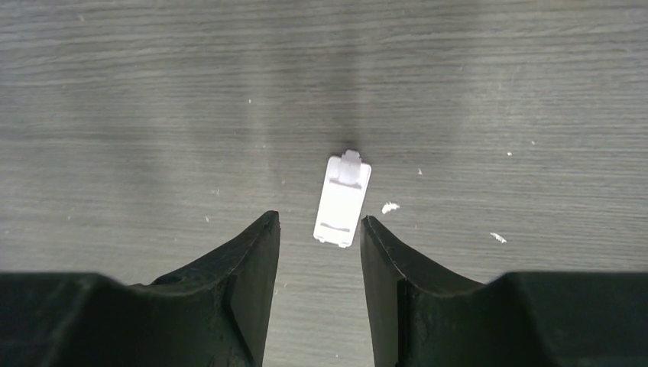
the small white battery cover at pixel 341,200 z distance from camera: 19.1 centimetres
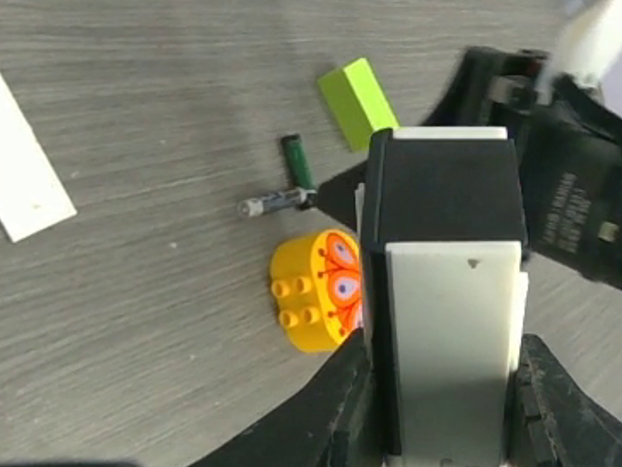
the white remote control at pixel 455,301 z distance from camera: 10.4 centimetres
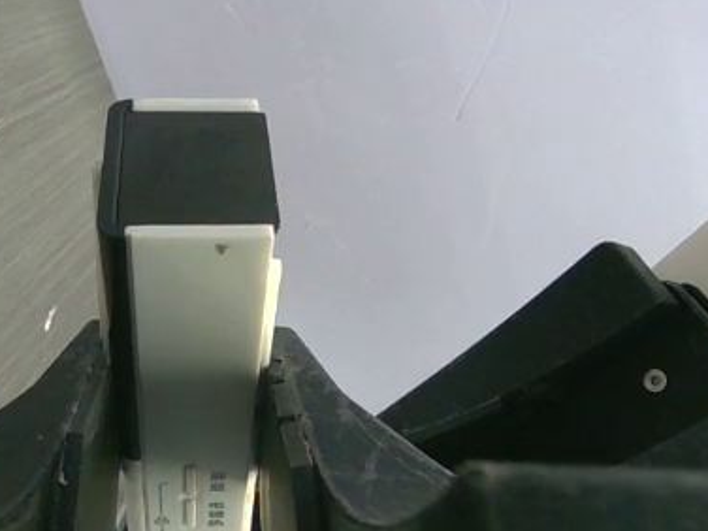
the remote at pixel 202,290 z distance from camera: 10.6 centimetres
